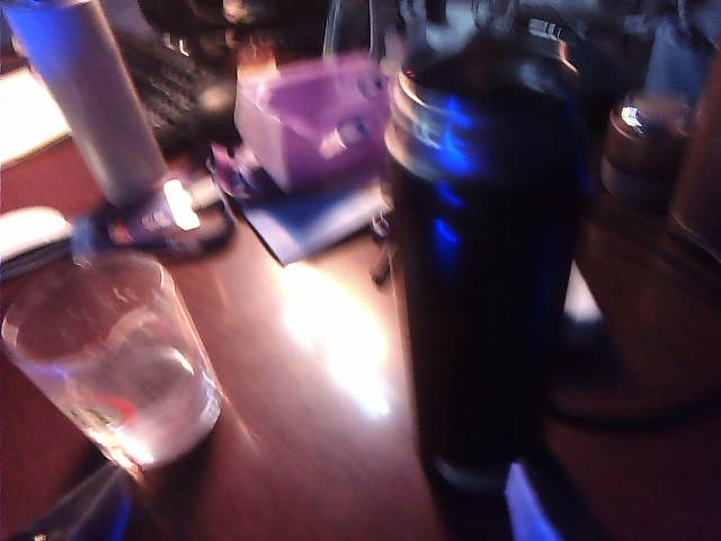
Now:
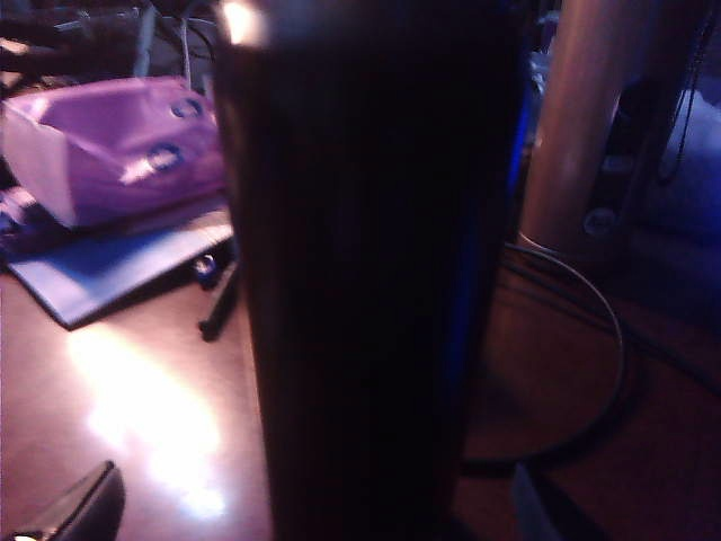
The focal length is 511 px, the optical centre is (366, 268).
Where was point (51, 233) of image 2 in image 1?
[271, 193]
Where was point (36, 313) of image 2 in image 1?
[261, 251]
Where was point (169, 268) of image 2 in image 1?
[352, 225]
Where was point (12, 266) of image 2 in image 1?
[246, 214]
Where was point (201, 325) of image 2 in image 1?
[374, 278]
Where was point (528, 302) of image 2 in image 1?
[664, 281]
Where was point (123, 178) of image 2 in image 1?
[320, 150]
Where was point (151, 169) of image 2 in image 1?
[341, 142]
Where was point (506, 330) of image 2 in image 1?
[633, 306]
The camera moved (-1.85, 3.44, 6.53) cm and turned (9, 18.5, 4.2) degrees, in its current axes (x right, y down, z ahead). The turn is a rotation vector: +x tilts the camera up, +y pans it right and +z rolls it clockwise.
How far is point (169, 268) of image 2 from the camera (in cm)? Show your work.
Match in image 1: (352, 225)
Lens distortion: small
Corrected for the turn = (352, 225) rotated by (-9, -18.5, -4.2) degrees = (179, 314)
Parallax in y = 314 - 268 = 46 px
Pixels from centre = 314 - 268 = 46 px
Depth = (focal length * move down - pixels from centre * move ahead) / parallax = (511 * 3.44 - 46 * 6.53) / 46 = (1757.84 - 300.38) / 46 = 1457.46 / 46 = 31.7 cm
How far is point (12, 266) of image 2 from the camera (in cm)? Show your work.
Match in image 1: (246, 214)
Lens distortion: small
Corrected for the turn = (246, 214) rotated by (-9, -18.5, -4.2) degrees = (50, 310)
Parallax in y = 310 - 266 = 44 px
Pixels from centre = 310 - 268 = 42 px
Depth = (focal length * move down - pixels from centre * move ahead) / parallax = (511 * 3.44 - 42 * 6.53) / 44 = (1757.84 - 274.26) / 44 = 1483.58 / 44 = 33.7 cm
